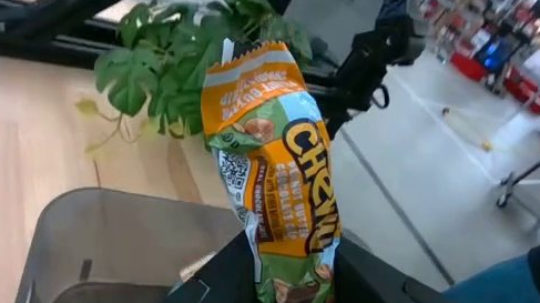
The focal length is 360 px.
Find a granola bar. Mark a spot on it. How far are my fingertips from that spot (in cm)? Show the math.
Where the fingertips would meet: at (290, 246), depth ~ 11.0 cm
Granola bar: at (282, 185), depth ~ 8.0 cm
Ahead = object depth - fingertip depth = 8.0 - 11.0 = -3.0 cm
Right of the fingertips ~ -0.5 cm
Down from the fingertips ~ -1.8 cm
Straight-line distance = sqrt(ahead**2 + right**2 + down**2) = sqrt((-3.0)**2 + (-0.5)**2 + (-1.8)**2) = 3.5 cm
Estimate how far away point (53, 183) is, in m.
0.26
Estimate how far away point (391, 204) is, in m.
2.13
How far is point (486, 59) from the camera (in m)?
4.82
